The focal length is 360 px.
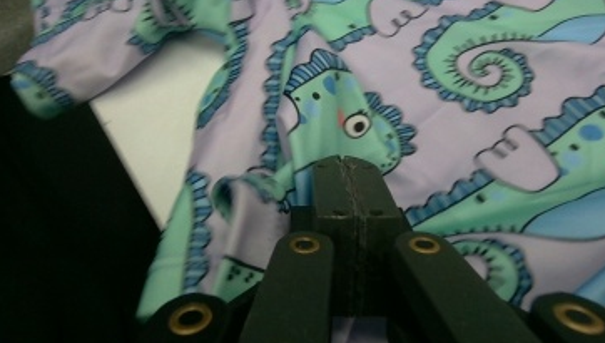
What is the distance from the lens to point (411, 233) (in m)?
0.074

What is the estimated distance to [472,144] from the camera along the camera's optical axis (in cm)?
11.8

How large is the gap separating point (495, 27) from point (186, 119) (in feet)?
0.411

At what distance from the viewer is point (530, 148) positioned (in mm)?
115

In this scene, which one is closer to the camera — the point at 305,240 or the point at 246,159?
the point at 305,240

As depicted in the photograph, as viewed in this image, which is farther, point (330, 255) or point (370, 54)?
point (370, 54)

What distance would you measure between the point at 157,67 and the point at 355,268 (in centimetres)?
12.6

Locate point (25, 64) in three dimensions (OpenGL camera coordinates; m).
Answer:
(-0.111, 0.043, -0.146)

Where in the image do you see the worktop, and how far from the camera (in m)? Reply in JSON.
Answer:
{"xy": [144, 121], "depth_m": 0.147}

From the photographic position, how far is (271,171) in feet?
0.314

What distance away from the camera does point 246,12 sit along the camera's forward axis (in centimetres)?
14.4

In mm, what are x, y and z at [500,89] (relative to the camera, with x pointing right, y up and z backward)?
(70, 29, -126)

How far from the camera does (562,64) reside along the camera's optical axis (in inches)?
4.98

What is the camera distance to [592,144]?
0.112 meters

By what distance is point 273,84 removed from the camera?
0.415ft

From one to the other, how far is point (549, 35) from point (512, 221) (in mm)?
76

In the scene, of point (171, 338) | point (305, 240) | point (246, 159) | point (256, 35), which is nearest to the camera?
point (171, 338)

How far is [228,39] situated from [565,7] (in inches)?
5.18

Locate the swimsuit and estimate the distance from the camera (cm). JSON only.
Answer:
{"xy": [490, 89], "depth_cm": 12.7}
